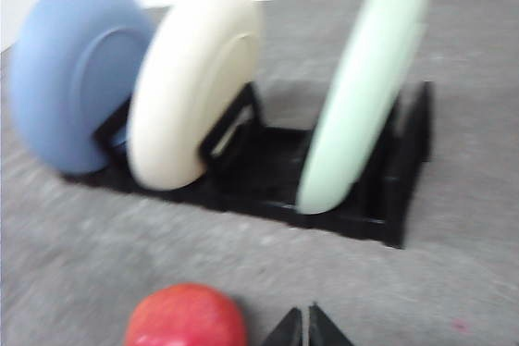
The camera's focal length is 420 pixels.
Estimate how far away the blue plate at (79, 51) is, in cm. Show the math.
True span ≈ 11.0 cm
Edge pixels: (12, 56), (127, 96)
Span in pixels = √((127 − 12)² + (96 − 56)²) = 122 px
Depth = focal length × true span / span in pixels = 420 × 11.0 / 122 = 37.9 cm
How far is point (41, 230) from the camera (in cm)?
44.5
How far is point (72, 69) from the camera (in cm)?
34.9
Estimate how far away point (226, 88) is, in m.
0.362
